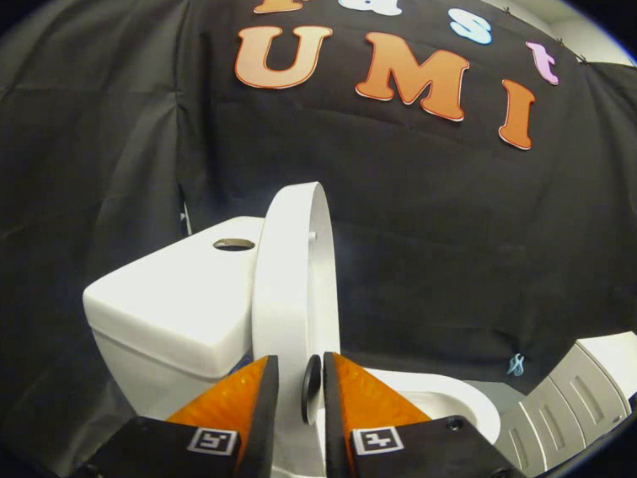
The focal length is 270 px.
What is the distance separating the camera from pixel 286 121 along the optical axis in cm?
93.4

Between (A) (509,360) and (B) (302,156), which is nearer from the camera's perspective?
(B) (302,156)

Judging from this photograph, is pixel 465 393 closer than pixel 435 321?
Yes

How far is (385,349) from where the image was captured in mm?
1287

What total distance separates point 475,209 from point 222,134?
3.543 ft

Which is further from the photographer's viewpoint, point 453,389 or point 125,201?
point 125,201

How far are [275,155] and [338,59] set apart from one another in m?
0.517

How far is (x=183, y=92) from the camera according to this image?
0.869 metres

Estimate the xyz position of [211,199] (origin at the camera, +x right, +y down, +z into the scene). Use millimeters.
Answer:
(-461, -200, 1106)

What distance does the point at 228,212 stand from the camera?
111.8cm

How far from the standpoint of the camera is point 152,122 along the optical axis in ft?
2.480

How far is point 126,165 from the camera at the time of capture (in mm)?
710

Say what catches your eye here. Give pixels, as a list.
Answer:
- small dark round bumper [311,388]
- tank [170,306]
- black cloth wall [52,229]
- toilet lid [293,289]

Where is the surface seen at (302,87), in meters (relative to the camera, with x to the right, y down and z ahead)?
(-0.054, -0.660, 0.874)

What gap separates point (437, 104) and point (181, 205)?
1.111m

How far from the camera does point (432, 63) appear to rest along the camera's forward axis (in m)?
0.765

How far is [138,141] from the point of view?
72.8cm

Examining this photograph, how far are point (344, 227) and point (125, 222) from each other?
818 mm
